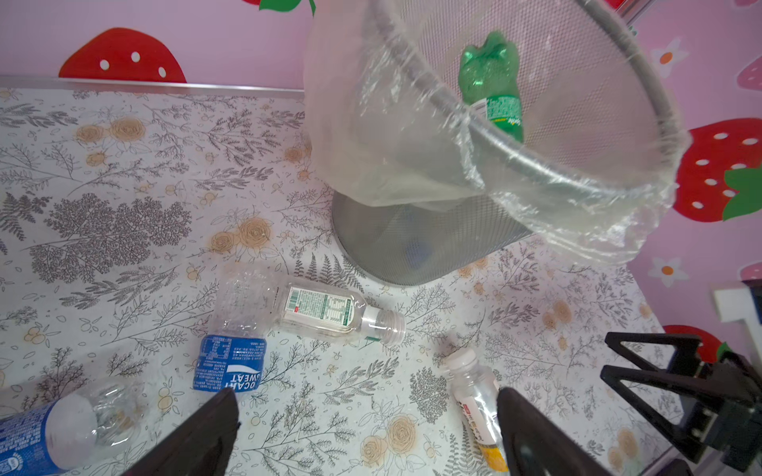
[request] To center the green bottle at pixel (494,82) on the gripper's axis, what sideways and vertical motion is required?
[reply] 0.133 metres to the right, then 0.109 metres up
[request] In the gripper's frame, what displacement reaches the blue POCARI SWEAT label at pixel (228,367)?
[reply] 0.133 metres to the left, then 0.120 metres down, then 0.121 metres forward
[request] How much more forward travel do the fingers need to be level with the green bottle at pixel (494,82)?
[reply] 0.257 metres
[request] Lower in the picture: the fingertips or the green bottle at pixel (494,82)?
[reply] the fingertips
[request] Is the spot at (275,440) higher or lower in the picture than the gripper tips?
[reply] lower
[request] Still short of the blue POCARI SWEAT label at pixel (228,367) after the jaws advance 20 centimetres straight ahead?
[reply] nope
